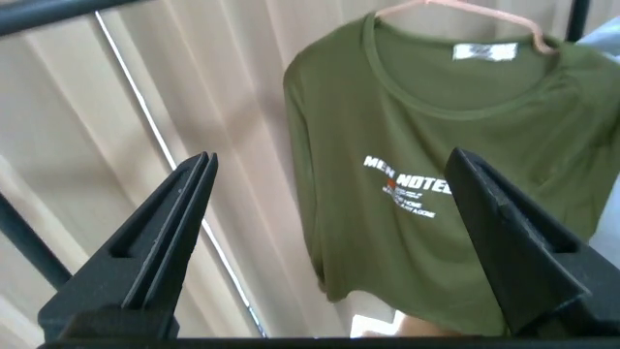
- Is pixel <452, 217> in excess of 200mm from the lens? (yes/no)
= Yes
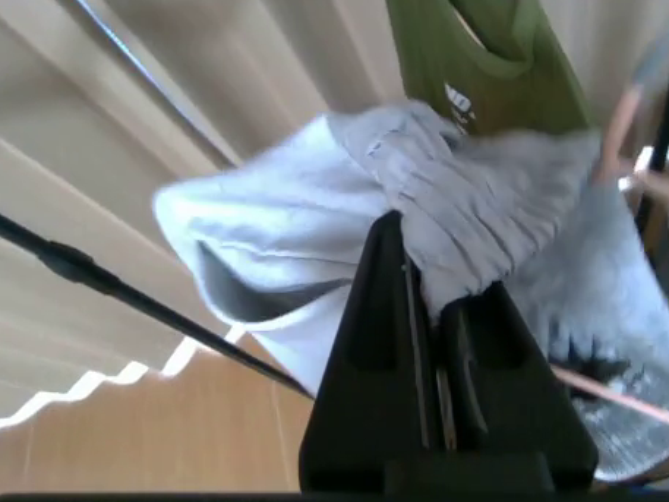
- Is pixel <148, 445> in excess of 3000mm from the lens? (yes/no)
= No
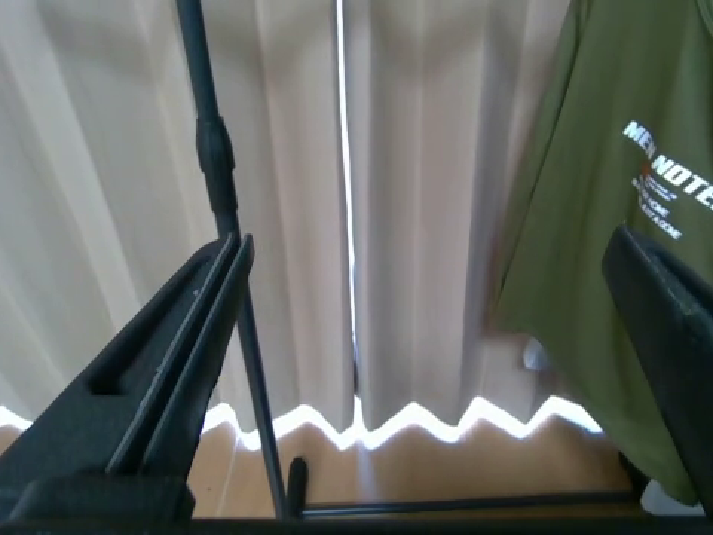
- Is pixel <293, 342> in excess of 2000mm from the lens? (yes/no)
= No
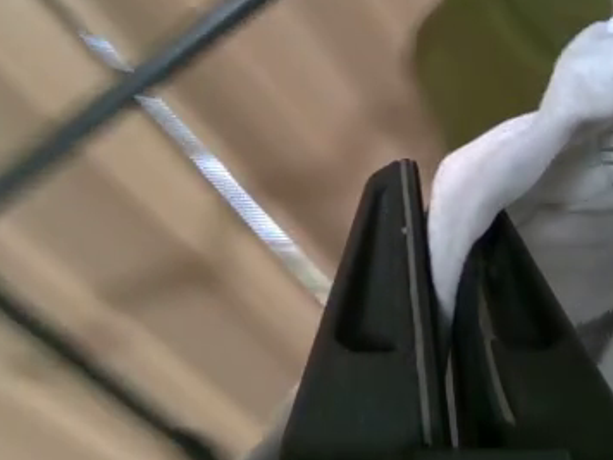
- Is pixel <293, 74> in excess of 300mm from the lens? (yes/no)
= Yes
